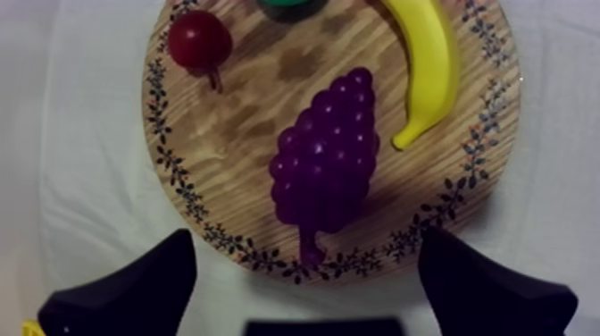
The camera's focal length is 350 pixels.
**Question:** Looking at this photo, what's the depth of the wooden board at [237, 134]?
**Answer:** about 29.2 cm

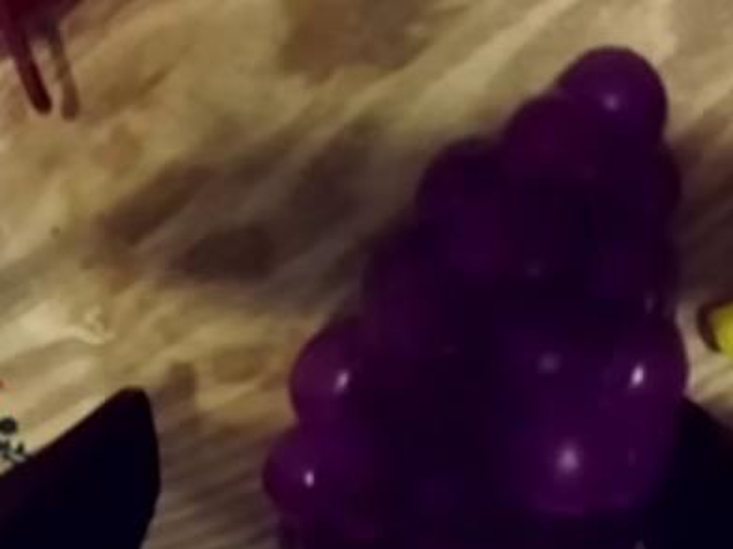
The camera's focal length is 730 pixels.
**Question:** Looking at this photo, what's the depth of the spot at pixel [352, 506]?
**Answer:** about 11.1 cm

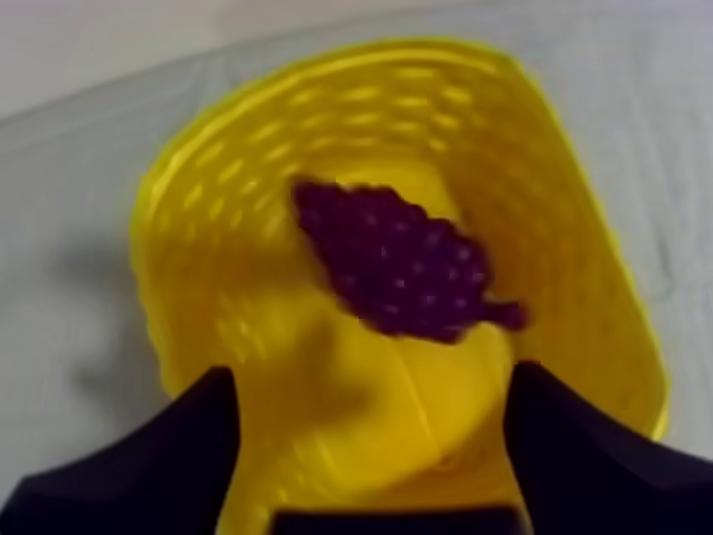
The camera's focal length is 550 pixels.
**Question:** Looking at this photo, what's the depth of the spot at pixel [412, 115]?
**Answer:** about 28.9 cm

